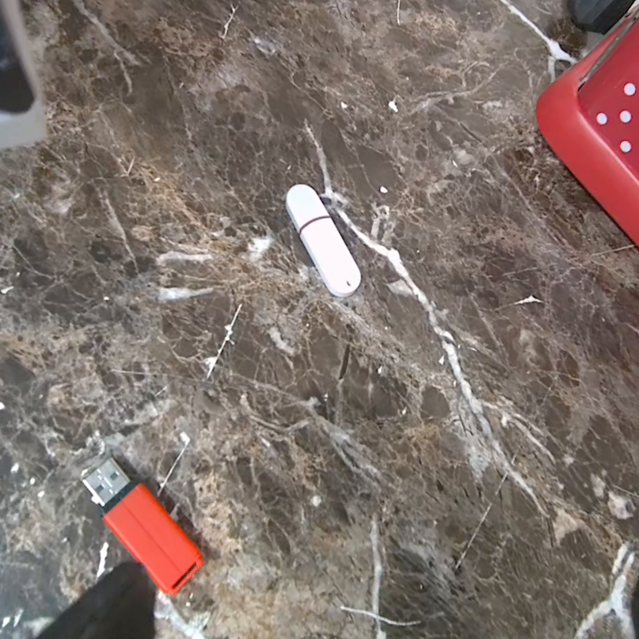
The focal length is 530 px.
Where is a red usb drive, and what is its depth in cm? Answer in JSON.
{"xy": [150, 533], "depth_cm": 20.2}
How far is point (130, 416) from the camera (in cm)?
22.1
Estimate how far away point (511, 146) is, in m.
0.344
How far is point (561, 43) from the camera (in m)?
0.397
